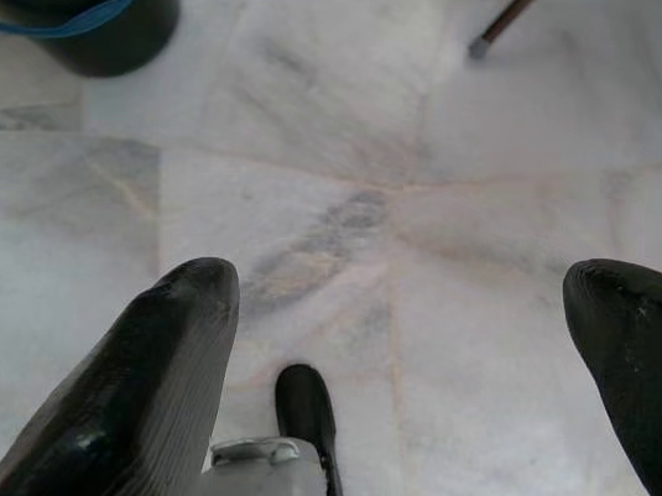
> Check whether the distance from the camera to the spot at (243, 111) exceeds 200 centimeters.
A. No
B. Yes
A
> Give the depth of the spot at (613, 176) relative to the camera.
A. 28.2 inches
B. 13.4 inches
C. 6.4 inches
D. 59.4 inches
A
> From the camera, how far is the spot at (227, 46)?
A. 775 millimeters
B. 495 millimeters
A
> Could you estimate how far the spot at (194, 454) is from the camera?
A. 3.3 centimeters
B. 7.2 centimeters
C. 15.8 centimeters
B
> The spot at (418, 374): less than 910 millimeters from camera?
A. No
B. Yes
B
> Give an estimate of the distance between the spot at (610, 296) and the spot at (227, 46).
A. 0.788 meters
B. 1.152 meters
A
